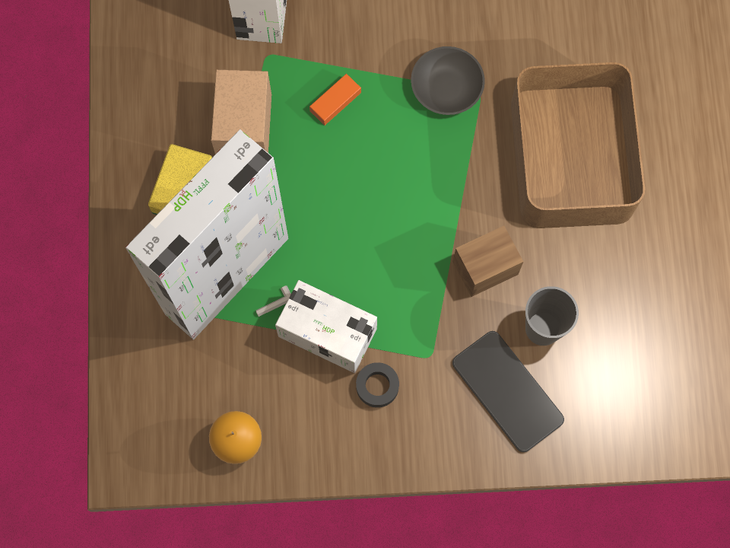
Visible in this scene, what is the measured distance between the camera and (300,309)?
69.40 inches

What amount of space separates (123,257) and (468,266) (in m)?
0.467

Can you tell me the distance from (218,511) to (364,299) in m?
0.699

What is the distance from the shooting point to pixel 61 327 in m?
2.458

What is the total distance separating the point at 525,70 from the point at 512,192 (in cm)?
16.7

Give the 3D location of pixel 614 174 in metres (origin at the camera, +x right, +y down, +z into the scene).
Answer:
(0.342, -0.136, 1.884)

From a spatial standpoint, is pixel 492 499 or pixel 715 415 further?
pixel 492 499

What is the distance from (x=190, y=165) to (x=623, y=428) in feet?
2.212

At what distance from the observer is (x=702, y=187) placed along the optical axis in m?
1.882

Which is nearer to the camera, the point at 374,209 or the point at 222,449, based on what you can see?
the point at 222,449

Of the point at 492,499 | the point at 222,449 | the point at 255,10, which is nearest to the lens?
the point at 222,449

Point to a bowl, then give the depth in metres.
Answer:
(448, 80), 1.919 metres

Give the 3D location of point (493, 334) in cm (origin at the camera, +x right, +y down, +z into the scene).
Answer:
(17.0, 8.0, 181.9)

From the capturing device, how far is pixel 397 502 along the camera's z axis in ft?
7.795

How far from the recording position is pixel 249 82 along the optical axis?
183.3 centimetres

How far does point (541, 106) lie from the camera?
1910 mm

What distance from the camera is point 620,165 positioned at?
1.887 metres

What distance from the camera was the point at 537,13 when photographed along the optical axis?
1.951 m
